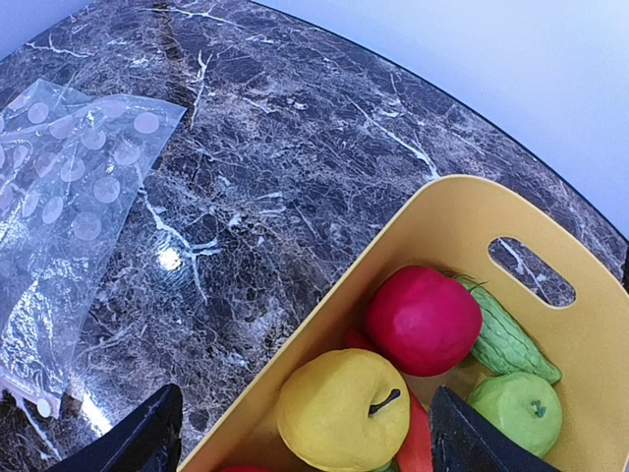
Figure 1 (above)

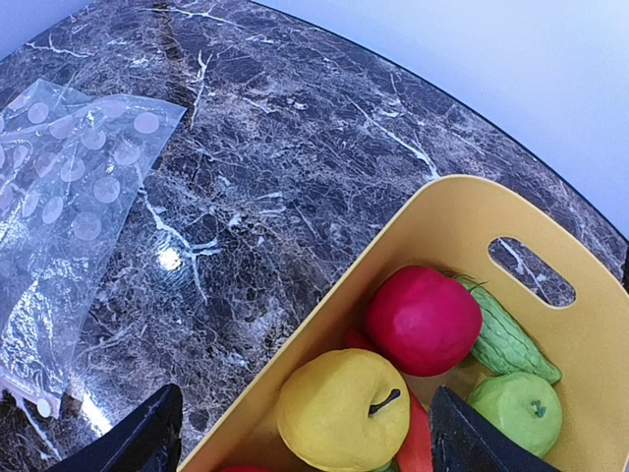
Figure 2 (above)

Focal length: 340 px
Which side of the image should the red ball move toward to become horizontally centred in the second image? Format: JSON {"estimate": "left"}
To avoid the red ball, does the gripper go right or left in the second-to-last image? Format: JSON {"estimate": "left"}
